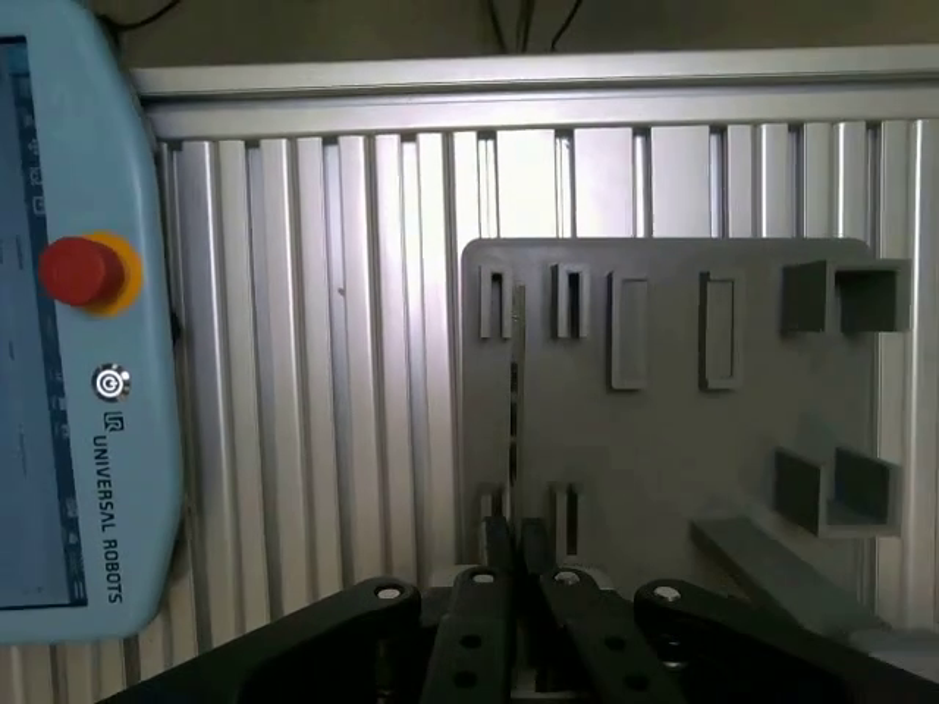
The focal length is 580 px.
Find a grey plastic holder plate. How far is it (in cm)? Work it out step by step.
Location: (663, 399)
Endpoints: (462, 415), (872, 415)
Apparent span = 872 − 462 = 410 px
True span ≈ 21.2 cm
Depth = focal length × true span / apparent span = 580 × 21.2 / 410 = 30.0 cm
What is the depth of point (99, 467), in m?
0.263
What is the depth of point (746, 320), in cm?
29.0
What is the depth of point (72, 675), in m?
0.308
